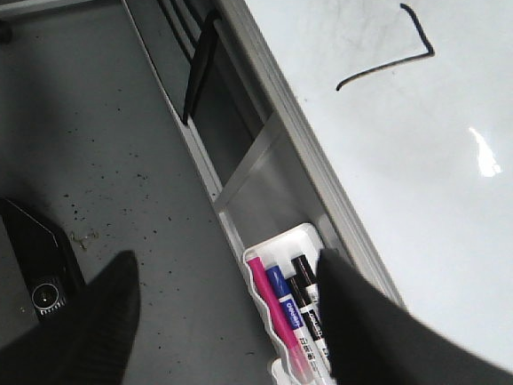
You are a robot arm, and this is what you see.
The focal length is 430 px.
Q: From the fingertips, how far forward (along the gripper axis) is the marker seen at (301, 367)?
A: 22.1 cm.
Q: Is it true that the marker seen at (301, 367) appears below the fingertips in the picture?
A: Yes.
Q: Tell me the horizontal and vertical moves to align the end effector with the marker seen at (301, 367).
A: 6.8 cm to the right and 25.7 cm down.
